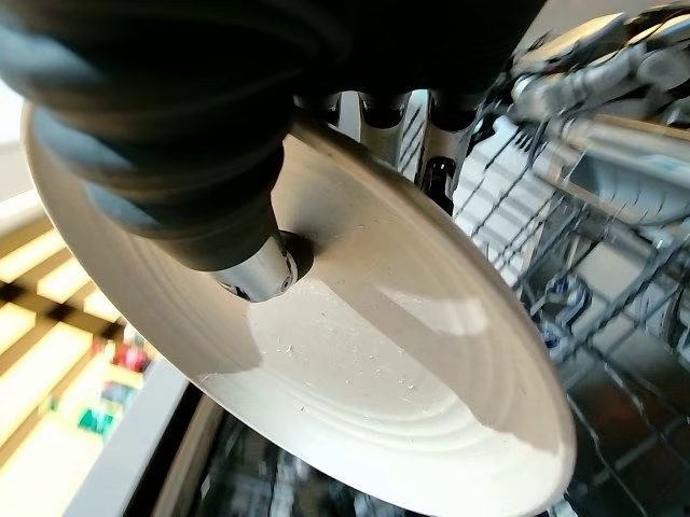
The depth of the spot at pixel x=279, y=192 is 11.9 centimetres.
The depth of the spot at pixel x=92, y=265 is 17.0 centimetres.
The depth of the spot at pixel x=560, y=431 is 10.3 centimetres.
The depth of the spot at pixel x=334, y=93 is 8.3 centimetres.
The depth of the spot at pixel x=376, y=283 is 13.3 centimetres.
